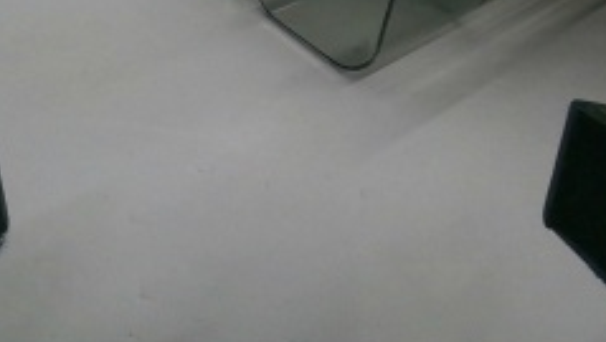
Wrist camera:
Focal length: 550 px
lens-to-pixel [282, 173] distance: 16 cm
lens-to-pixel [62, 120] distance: 16 cm
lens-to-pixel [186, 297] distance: 13 cm
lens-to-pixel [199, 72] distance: 18 cm
